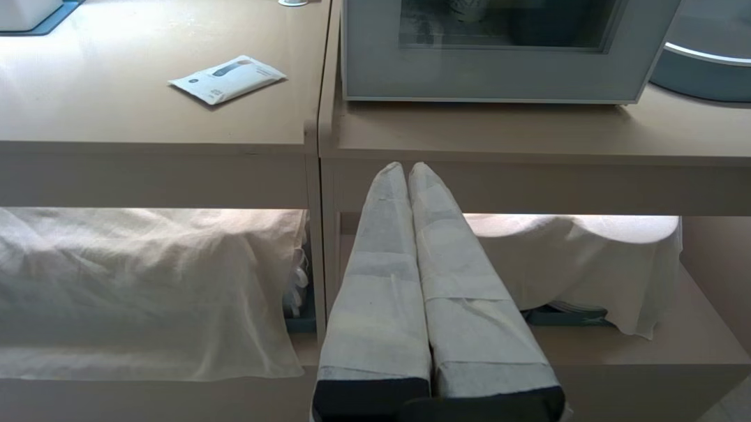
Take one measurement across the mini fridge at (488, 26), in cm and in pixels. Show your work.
Real size ≈ 37.3 cm
Edge pixels: (343, 26), (668, 26)
Apparent size = 668 - 343 = 325 px
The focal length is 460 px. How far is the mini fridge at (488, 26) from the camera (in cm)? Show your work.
Depth = focal length * real size / apparent size = 460 * 37.3 / 325 = 52.8 cm
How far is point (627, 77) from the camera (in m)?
0.558
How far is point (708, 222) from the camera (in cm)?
100.1
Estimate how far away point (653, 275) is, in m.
0.807
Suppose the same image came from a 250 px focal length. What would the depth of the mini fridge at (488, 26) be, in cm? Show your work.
Depth = focal length * real size / apparent size = 250 * 37.3 / 325 = 28.7 cm
